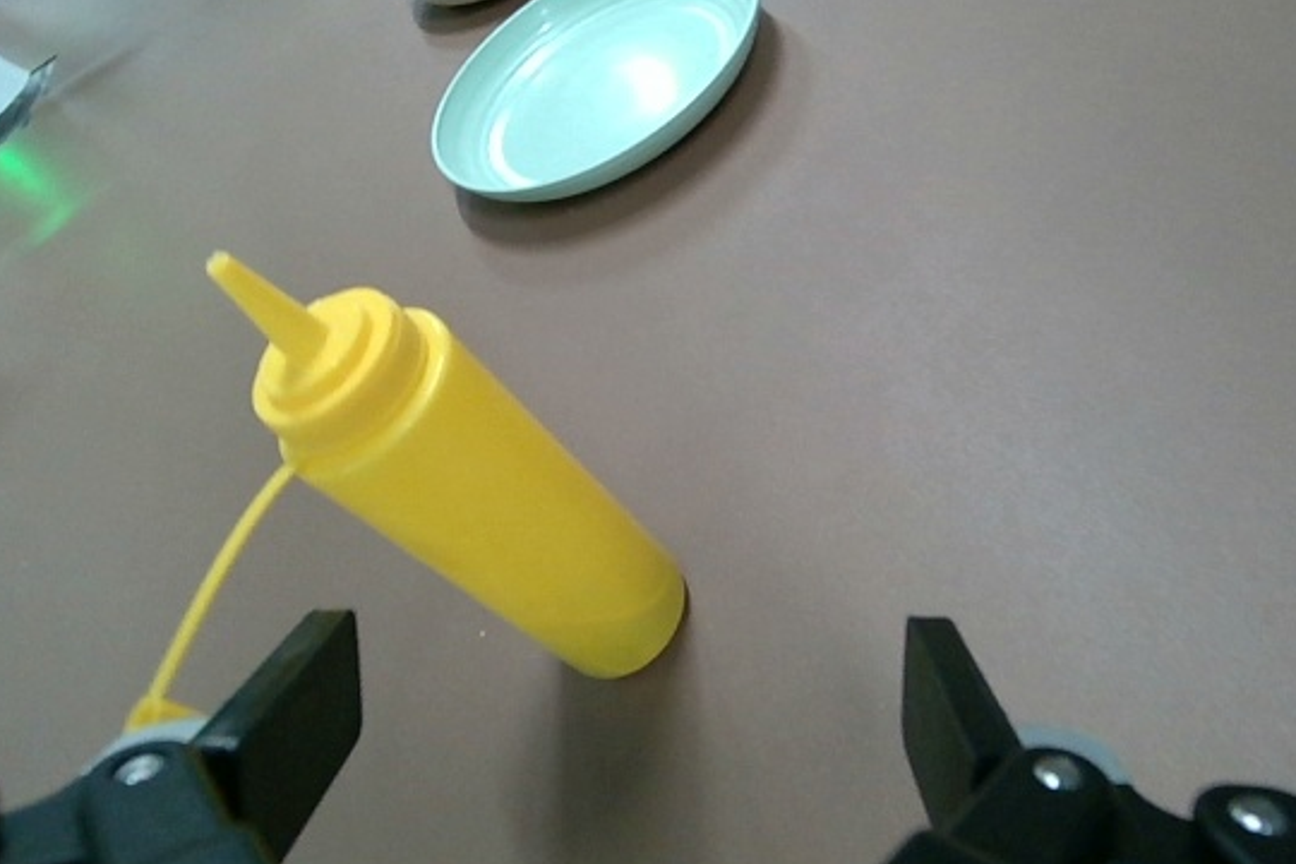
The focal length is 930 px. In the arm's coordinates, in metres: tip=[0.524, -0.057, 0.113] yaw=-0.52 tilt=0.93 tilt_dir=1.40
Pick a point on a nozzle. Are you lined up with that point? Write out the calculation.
Nozzle: pixel (289, 325)
Going straight down, the gripper lands at: (847, 795)
Gap right in the image ≈ -0.065 m
Gap up in the image ≈ 0.064 m
Image right, in the arm's axes = (cos(yaw), sin(yaw)) = (cos(-0.52), sin(-0.52)) = (0.868, -0.497)
Image up, in the arm's axes = (-sin(yaw), cos(yaw)) = (0.497, 0.868)
Move = gap right × image right + gap up × image up = -0.065 × (0.868, -0.497) + 0.064 × (0.497, 0.868) = (-0.025, 0.088) m
Goal = tip + move = (0.524, -0.057) + (-0.025, 0.088) = (0.499, 0.031) m
Distance to move = √((-0.025)² + 0.088²) = 0.091 m
Lined up (within 0.02 m)? 0.091 ≥ 0.02, so no
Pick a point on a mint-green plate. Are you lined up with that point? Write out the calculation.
Mint-green plate: pixel (603, 73)
Going straight down, the gripper lands at: (847, 795)
Gap right in the image ≈ -0.092 m
Gap up in the image ≈ 0.378 m
Image right, in the arm's axes = (cos(yaw), sin(yaw)) = (cos(-0.52), sin(-0.52)) = (0.868, -0.497)
Image up, in the arm's axes = (-sin(yaw), cos(yaw)) = (0.497, 0.868)
Move = gap right × image right + gap up × image up = -0.092 × (0.868, -0.497) + 0.378 × (0.497, 0.868) = (0.108, 0.374) m
Goal = tip + move = (0.524, -0.057) + (0.108, 0.374) = (0.632, 0.317) m
Distance to move = √(0.108² + 0.374²) = 0.389 m
Lined up (within 0.02 m)? 0.389 ≥ 0.02, so no
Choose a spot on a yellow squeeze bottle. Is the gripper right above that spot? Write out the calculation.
Yellow squeeze bottle: pixel (385, 414)
Going straight down, the gripper lands at: (847, 795)
Gap right in the image ≈ -0.052 m
Gap up in the image ≈ 0.051 m
Image right, in the arm's axes = (cos(yaw), sin(yaw)) = (cos(-0.52), sin(-0.52)) = (0.868, -0.497)
Image up, in the arm's axes = (-sin(yaw), cos(yaw)) = (0.497, 0.868)
Move = gap right × image right + gap up × image up = -0.052 × (0.868, -0.497) + 0.051 × (0.497, 0.868) = (-0.020, 0.070) m
Goal = tip + move = (0.524, -0.057) + (-0.020, 0.070) = (0.504, 0.013) m
Distance to move = √((-0.020)² + 0.070²) = 0.073 m
Lined up (within 0.02 m)? 0.073 ≥ 0.02, so no
